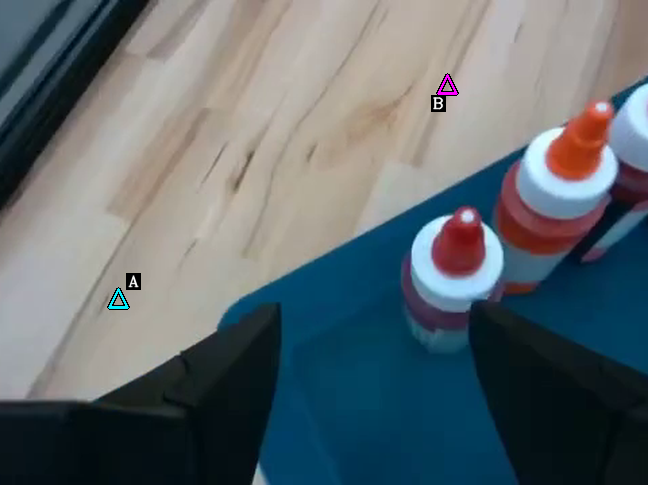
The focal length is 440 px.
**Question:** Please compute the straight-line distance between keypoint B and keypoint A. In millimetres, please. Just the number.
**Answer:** 236

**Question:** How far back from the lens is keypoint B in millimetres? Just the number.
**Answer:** 269

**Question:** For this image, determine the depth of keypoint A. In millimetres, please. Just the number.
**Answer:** 256

